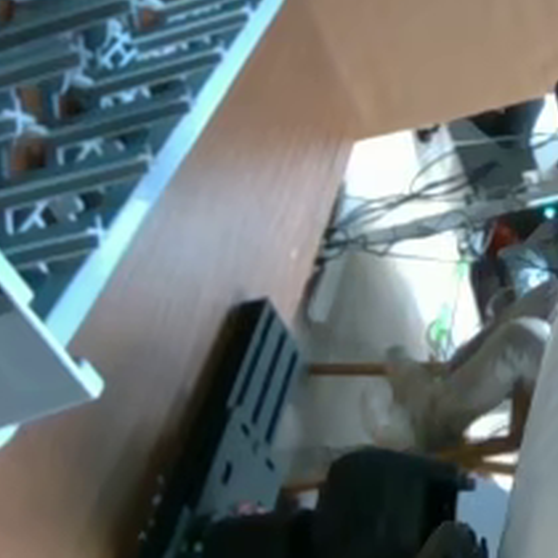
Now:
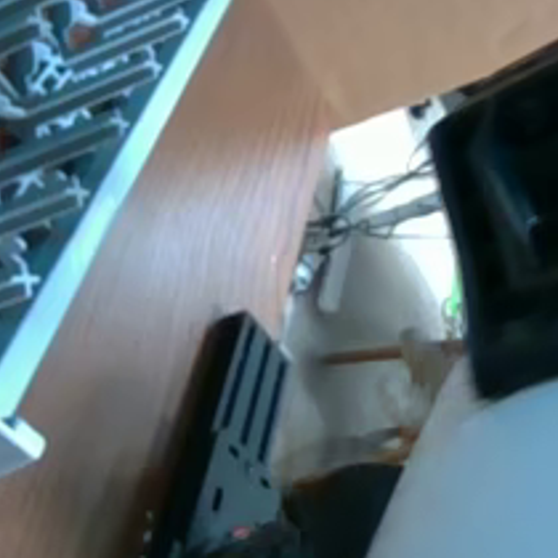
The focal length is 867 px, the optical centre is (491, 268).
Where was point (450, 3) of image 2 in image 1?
[488, 31]
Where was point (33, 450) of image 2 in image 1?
[92, 390]
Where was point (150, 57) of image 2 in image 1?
[209, 46]
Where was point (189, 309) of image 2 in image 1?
[215, 290]
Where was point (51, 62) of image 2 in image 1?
[120, 39]
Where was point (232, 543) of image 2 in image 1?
[237, 517]
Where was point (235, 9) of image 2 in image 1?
[284, 12]
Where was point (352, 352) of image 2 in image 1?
[336, 364]
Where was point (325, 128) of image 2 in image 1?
[352, 135]
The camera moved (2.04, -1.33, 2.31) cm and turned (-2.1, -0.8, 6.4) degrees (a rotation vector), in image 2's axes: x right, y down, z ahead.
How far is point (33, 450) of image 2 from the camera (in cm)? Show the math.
In image 1: (92, 390)
Lens distortion: small
Corrected for the turn = (92, 390) rotated by (2.1, 0.8, -6.4) degrees = (123, 400)
Disparity in x = 123 − 33 = 90 px
Pixels from centre = 123 − 491 = -368 px
Depth = (focal length × move right − pixels from centre × move ahead) / disparity = (867 × 2.04 − (-368) × 2.31) / 90 = (1768.68 − (-850.08)) / 90 = 2618.76 / 90 = 29.1 cm
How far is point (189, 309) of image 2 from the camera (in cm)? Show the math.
In image 1: (215, 290)
Lens distortion: small
Corrected for the turn = (215, 290) rotated by (2.1, 0.8, -6.4) degrees = (231, 288)
Disparity in x = 231 − 189 = 42 px
Pixels from centre = 231 − 491 = -260 px
Depth = (focal length × move right − pixels from centre × move ahead) / disparity = (867 × 2.04 − (-260) × 2.31) / 42 = (1768.68 − (-600.6)) / 42 = 2369.28 / 42 = 56.4 cm
